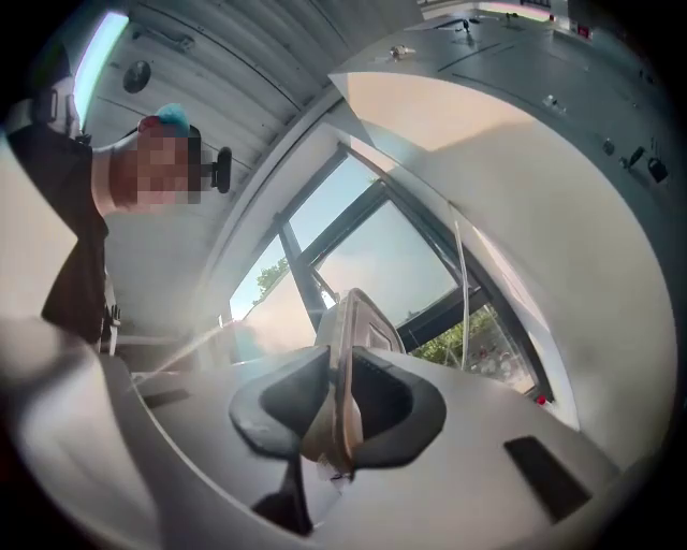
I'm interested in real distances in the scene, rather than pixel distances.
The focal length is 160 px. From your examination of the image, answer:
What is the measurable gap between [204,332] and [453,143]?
151.92 inches

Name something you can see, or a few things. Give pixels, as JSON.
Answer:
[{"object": "container", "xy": [354, 323]}]

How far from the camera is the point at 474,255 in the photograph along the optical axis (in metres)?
0.616

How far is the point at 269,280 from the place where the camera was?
1.649m

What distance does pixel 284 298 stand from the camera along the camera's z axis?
1443 mm

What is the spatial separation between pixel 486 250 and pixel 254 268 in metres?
2.175

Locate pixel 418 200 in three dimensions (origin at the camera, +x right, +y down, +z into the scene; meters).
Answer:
(0.436, -0.383, 0.822)

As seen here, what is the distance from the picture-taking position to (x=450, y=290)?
2.866ft

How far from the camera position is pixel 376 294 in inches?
43.22

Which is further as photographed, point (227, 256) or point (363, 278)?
point (227, 256)

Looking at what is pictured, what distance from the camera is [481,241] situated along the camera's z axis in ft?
1.553

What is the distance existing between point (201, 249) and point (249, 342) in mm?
1356

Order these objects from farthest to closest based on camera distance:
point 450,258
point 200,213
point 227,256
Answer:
1. point 227,256
2. point 200,213
3. point 450,258

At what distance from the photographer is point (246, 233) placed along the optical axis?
161.7cm

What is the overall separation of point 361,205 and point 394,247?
367mm

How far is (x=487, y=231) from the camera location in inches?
15.56

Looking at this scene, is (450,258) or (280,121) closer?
(450,258)

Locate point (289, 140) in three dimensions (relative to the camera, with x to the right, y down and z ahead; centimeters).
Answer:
(-45.0, -112.4, 116.8)
